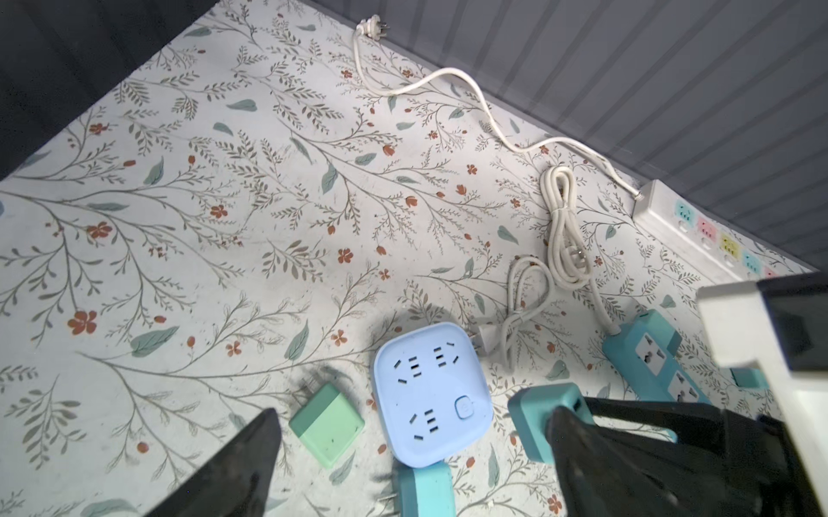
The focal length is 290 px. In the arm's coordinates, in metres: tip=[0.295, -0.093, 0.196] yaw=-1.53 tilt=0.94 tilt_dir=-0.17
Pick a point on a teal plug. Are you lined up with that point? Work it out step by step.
Teal plug: at (533, 404)
Spot straight below the gripper: (356, 415)
Offset right in the image: about 0.110 m
Offset up in the image: about 0.006 m
Image right, in the arm's axes = (cos(yaw), sin(yaw)) = (cos(-1.53), sin(-1.53)) = (0.041, -0.999)
Image up, in the arm's axes = (-sin(yaw), cos(yaw)) = (0.999, 0.041)
Move = offset right * image right + offset up * image up = 0.110 * (0.041, -0.999) + 0.006 * (0.999, 0.041) = (0.011, -0.110) m
Target = tip + move = (0.295, -0.093) + (0.011, -0.110) = (0.306, -0.203) m
Length of the move = sqrt(0.011^2 + (-0.110)^2) = 0.111 m
Lined up (within 0.02 m)? 0.111 >= 0.02, so no
